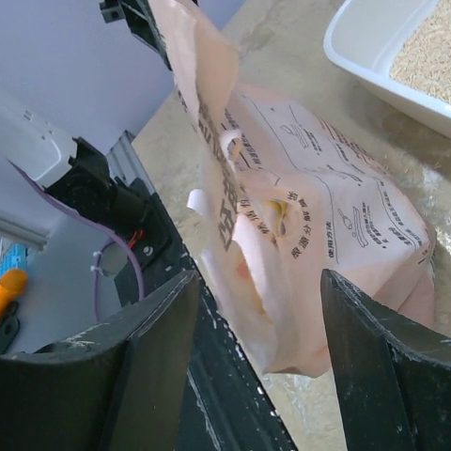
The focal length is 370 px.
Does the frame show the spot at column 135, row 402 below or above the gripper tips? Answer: below
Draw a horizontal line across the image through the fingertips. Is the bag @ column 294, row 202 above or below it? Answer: above
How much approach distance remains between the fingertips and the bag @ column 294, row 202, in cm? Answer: 3.7 centimeters
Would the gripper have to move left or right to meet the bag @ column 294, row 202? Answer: right
